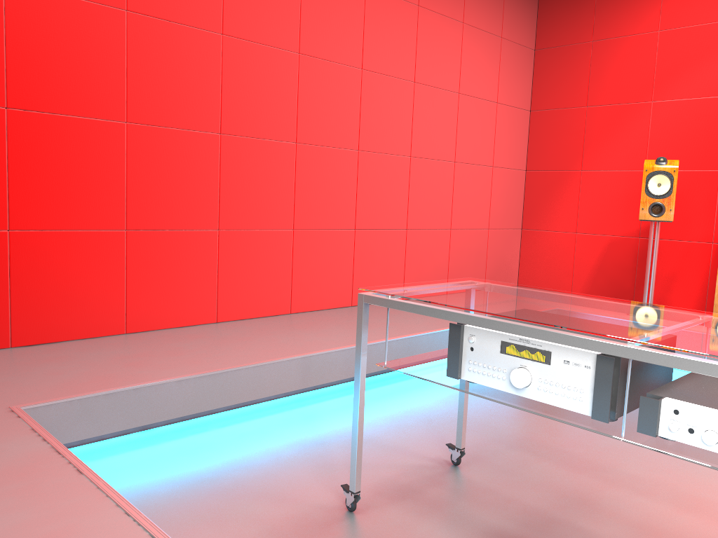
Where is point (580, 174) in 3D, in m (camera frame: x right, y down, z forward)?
(1.77, -0.76, 4.97)

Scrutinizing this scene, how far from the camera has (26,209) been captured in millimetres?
2625

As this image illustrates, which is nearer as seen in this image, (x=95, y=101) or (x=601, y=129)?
(x=95, y=101)

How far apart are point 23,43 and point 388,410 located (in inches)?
86.3

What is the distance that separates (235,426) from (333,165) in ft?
5.99

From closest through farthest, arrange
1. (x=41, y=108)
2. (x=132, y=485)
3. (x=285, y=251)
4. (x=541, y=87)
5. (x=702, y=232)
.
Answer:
(x=132, y=485) → (x=41, y=108) → (x=285, y=251) → (x=702, y=232) → (x=541, y=87)

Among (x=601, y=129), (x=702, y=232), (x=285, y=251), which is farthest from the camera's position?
(x=601, y=129)

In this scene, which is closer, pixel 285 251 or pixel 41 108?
pixel 41 108

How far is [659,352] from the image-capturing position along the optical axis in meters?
1.21

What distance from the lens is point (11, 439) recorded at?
1.70 metres

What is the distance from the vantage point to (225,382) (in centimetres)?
247

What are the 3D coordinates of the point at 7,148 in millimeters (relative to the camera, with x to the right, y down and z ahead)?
(-1443, -496, 2552)

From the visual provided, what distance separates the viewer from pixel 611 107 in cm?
477

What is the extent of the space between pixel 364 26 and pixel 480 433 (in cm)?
257

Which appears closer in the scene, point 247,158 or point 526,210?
point 247,158

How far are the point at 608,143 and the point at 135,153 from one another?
11.6ft

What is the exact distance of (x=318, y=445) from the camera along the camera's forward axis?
7.81ft

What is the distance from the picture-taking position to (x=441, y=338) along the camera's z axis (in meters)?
3.42

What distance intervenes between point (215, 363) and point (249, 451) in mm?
419

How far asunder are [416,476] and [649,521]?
74cm

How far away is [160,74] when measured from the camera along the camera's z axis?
2.97 meters

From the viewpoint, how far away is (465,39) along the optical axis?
14.9 feet

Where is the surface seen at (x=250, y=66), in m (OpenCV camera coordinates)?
(-0.58, -1.08, 3.31)
